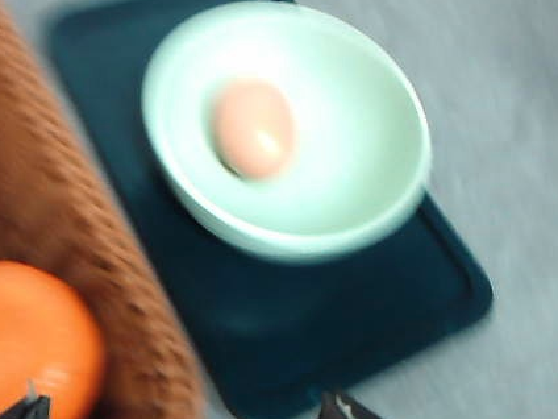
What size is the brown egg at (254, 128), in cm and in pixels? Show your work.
Actual span: about 5.7 cm
Opposite edges: (254, 79), (254, 178)
Span in the image = 178 - 79 = 99 px
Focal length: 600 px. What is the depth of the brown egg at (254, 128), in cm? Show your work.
Depth = focal length * actual span / span in the image = 600 * 5.7 / 99 = 34.5 cm
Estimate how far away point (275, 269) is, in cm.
32.4
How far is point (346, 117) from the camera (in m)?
0.34
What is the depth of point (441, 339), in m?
0.32
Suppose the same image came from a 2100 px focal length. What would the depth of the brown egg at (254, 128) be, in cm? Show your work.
Depth = focal length * actual span / span in the image = 2100 * 5.7 / 99 = 120.9 cm
